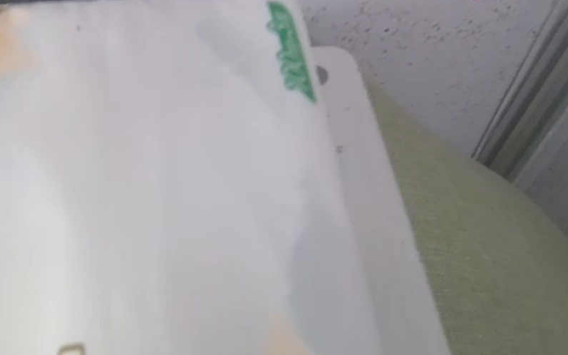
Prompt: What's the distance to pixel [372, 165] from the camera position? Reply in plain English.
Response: 19.1 cm or so.

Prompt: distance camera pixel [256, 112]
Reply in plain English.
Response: It's about 9.4 cm away.

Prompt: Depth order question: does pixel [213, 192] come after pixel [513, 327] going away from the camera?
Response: No.

